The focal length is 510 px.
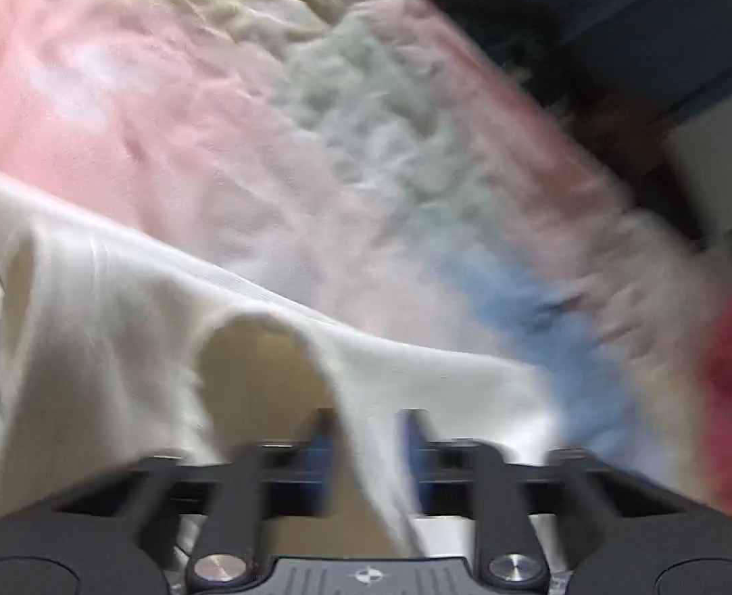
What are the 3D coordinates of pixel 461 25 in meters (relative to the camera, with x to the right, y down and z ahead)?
(0.233, -0.665, 1.089)

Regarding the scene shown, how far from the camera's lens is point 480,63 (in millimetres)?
551

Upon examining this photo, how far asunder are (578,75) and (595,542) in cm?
192.6

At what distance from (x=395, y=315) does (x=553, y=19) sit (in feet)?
5.357

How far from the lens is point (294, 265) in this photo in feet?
0.843

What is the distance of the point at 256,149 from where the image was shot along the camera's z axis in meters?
0.274

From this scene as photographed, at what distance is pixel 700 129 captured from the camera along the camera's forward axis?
5.591 ft

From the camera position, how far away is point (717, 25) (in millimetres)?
1353

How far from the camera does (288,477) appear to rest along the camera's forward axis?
0.092 metres

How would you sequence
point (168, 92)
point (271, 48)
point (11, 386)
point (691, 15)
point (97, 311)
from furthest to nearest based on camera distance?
point (691, 15) → point (271, 48) → point (168, 92) → point (97, 311) → point (11, 386)

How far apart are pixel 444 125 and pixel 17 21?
14.38 inches

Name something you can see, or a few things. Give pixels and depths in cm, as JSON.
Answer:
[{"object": "cream hooded garment", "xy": [108, 316], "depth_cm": 12.2}, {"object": "pastel bed cover", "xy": [230, 100], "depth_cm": 27.7}]

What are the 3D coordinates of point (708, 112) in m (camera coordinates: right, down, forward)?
(1.464, -0.798, 1.687)

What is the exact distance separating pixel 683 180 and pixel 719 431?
1229 millimetres

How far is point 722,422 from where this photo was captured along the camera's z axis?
80.6cm

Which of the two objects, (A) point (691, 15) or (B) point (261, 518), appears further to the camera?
(A) point (691, 15)

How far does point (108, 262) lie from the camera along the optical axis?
12.3 centimetres

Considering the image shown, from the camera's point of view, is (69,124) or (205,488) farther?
(69,124)
